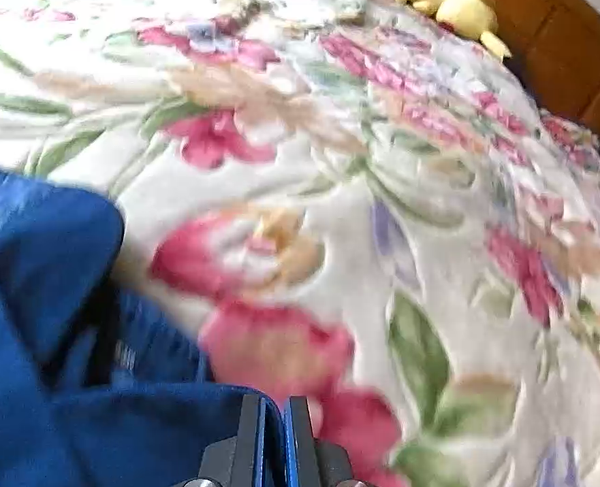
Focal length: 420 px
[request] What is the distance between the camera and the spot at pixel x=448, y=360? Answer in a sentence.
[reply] The camera is 296 mm from the spot at pixel x=448, y=360.
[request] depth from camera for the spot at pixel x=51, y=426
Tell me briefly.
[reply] 134 mm from the camera.
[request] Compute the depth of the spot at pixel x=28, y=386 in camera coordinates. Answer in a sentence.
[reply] The camera is 140 mm from the spot at pixel x=28, y=386.
